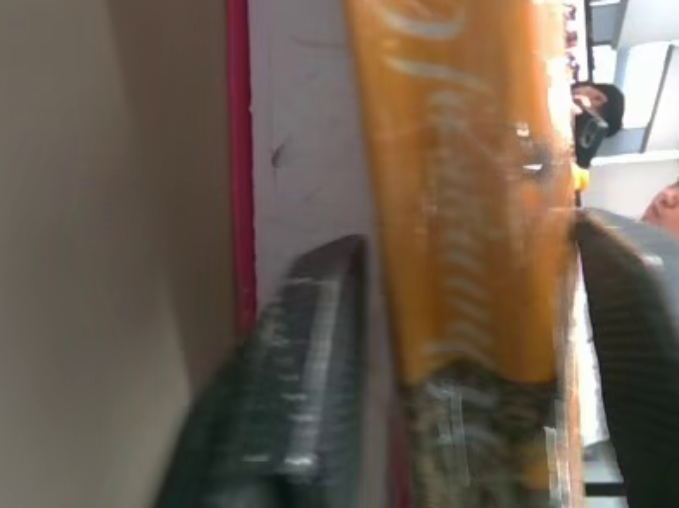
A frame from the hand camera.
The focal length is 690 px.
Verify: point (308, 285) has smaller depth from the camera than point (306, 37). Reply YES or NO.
YES.
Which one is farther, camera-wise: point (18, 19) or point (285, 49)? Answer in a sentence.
Of the pair point (18, 19) and point (285, 49), the one farther out is point (285, 49).
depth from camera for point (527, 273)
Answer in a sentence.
The depth of point (527, 273) is 0.085 m.
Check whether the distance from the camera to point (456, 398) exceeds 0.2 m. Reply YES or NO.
NO.
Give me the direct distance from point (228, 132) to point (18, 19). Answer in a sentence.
A straight line from point (228, 132) to point (18, 19) would be 0.040 m long.
